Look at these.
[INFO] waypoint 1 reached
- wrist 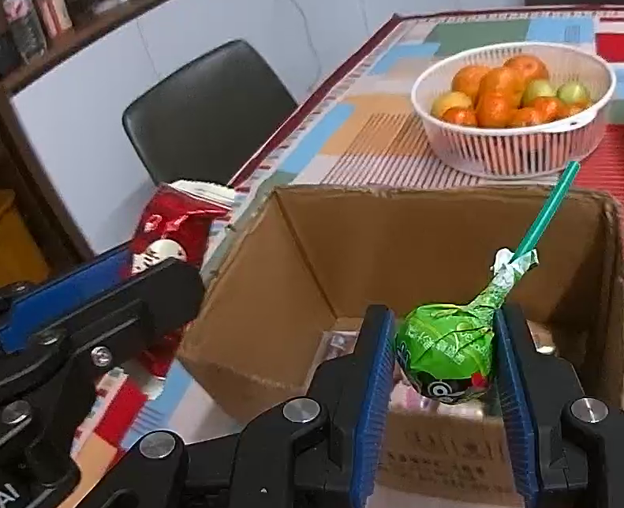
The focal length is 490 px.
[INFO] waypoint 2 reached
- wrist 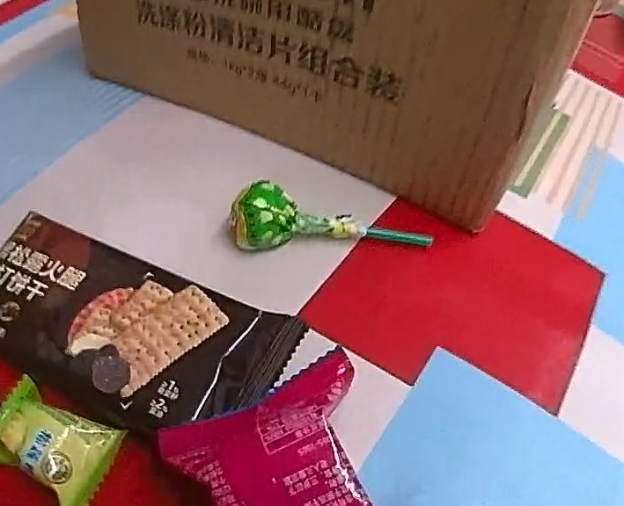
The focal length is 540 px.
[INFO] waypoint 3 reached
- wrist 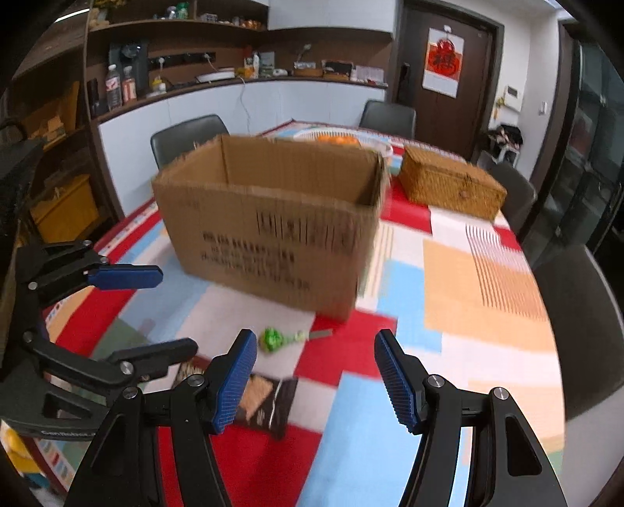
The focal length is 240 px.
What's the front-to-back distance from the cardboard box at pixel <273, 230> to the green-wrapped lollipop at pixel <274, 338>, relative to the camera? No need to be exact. 3 cm
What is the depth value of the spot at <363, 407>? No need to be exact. 20 cm
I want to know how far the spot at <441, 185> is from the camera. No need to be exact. 45 cm
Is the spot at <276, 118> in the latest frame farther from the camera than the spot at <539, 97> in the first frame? Yes
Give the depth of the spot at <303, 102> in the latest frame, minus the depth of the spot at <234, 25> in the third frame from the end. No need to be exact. 34 cm
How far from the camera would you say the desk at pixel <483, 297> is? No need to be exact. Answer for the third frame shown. 31 cm
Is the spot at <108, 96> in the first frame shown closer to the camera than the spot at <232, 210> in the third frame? No
